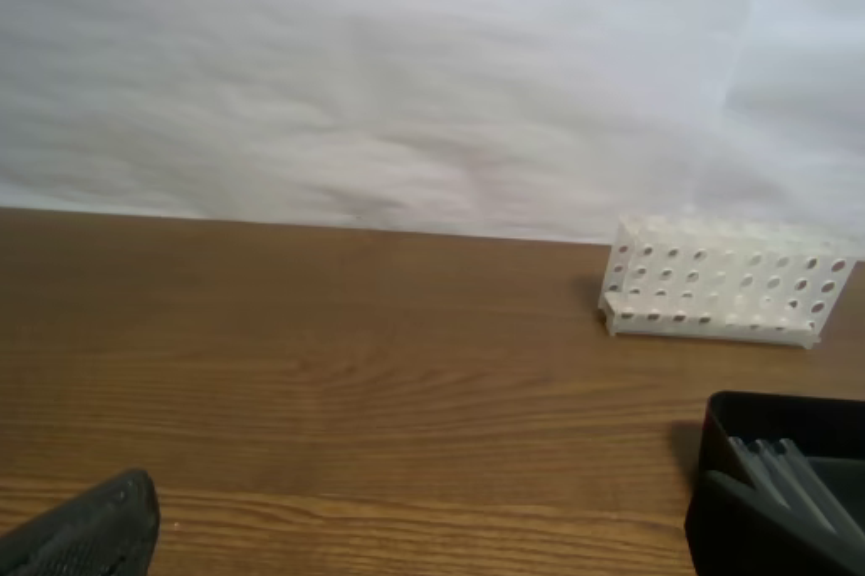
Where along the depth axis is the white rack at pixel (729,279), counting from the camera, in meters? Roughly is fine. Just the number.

0.44

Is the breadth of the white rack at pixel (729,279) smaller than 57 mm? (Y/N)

N

